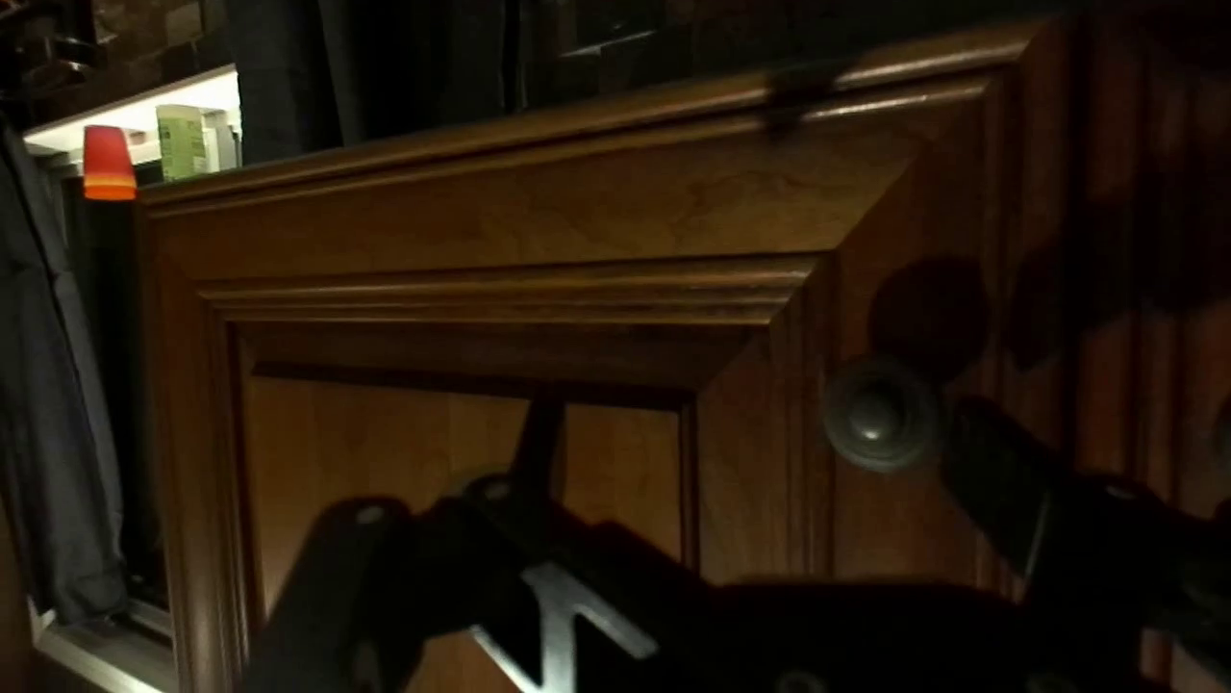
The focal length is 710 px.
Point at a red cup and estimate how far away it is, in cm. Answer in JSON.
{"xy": [108, 162], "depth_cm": 123.5}
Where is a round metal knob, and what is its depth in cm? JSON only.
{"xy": [880, 415], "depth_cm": 16.4}
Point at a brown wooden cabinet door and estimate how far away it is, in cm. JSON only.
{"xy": [597, 221], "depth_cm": 23.2}
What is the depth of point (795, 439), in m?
0.206
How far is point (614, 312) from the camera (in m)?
0.235
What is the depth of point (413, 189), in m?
0.274
